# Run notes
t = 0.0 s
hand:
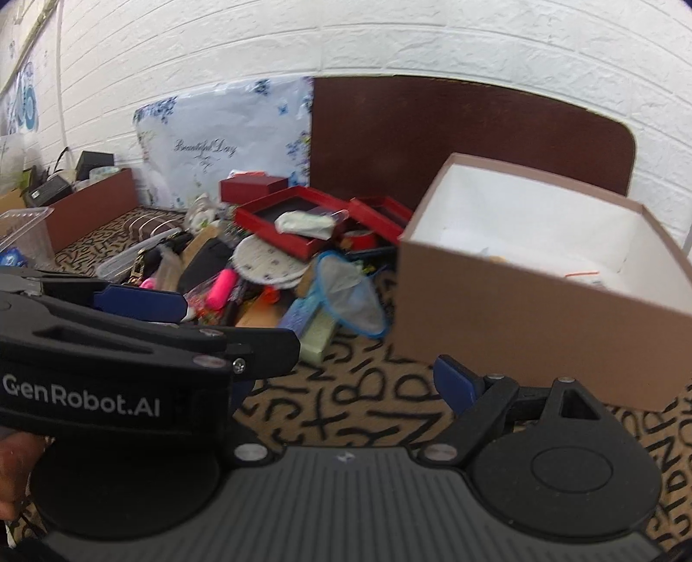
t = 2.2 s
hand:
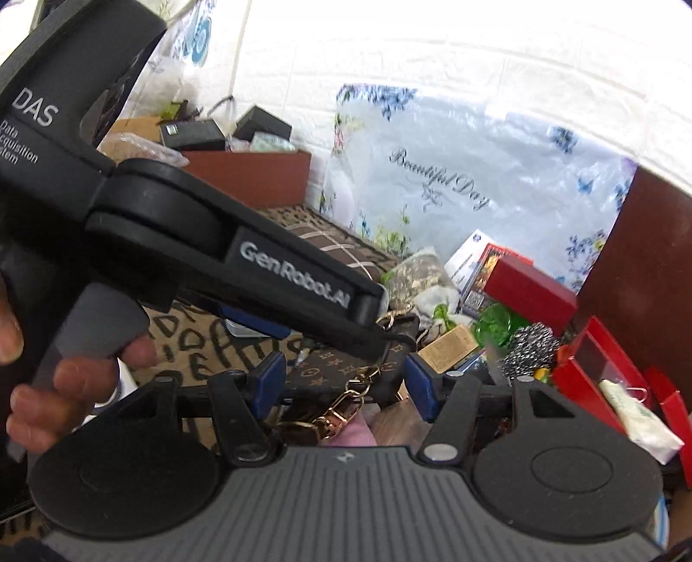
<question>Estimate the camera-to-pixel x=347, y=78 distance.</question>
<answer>~50.0 cm</answer>
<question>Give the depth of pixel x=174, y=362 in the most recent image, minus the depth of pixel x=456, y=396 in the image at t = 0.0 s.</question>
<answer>10.6 cm</answer>
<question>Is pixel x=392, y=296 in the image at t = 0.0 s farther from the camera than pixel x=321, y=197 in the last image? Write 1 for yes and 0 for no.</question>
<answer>0</answer>
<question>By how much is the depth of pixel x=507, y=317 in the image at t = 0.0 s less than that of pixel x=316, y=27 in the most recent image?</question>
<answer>31.7 cm</answer>
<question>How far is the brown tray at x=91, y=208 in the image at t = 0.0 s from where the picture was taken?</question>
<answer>~53.8 cm</answer>
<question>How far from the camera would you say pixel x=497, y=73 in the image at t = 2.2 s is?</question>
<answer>~32.2 cm</answer>
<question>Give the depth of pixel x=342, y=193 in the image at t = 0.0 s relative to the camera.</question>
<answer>~49.2 cm</answer>
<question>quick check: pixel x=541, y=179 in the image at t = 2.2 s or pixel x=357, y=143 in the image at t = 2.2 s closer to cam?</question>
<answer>Pixel x=541, y=179 in the image at t = 2.2 s</answer>
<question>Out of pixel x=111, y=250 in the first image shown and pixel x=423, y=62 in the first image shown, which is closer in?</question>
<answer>Pixel x=423, y=62 in the first image shown</answer>
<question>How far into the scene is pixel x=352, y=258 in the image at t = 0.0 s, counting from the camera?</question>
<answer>~34.6 cm</answer>
